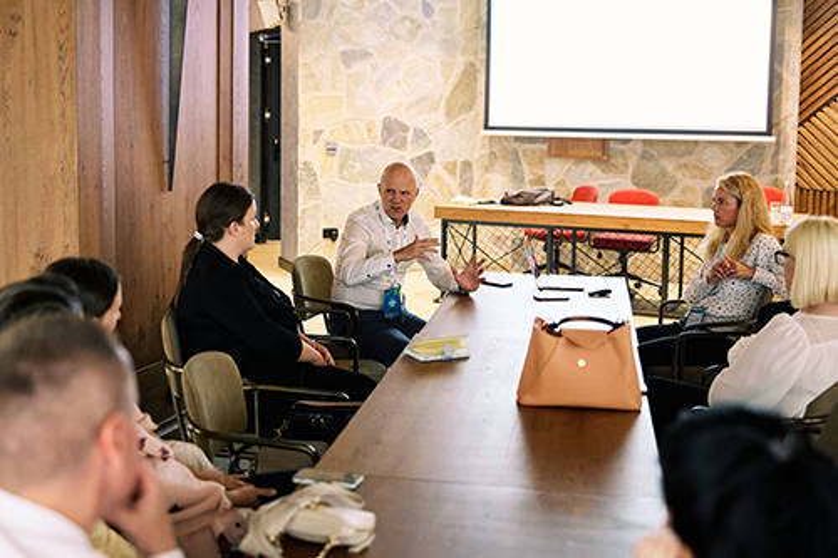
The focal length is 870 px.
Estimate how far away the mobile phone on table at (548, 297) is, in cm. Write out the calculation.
Edges: (532, 297), (569, 297)
True size ~ 18.5 cm
Size in the image = 569 - 532 = 37 px
Depth = focal length * true size / size in the image = 870 * 18.5 / 37 = 435.0 cm
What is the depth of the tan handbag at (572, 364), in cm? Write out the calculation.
Edges: (516, 392), (643, 392)
True size ~ 35.8 cm
Size in the image = 643 - 516 = 127 px
Depth = focal length * true size / size in the image = 870 * 35.8 / 127 = 245.2 cm
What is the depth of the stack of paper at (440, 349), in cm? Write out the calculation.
Edges: (404, 352), (467, 346)
True size ~ 22.1 cm
Size in the image = sqrt((467 - 404)**2 + (352 - 346)**2) = 63 px
Depth = focal length * true size / size in the image = 870 * 22.1 / 63 = 305.2 cm
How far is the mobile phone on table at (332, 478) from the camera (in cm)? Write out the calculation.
Edges: (293, 475), (362, 482)
True size ~ 15.0 cm
Size in the image = sqrt((362 - 293)**2 + (482 - 475)**2) = 69 px
Depth = focal length * true size / size in the image = 870 * 15.0 / 69 = 189.1 cm
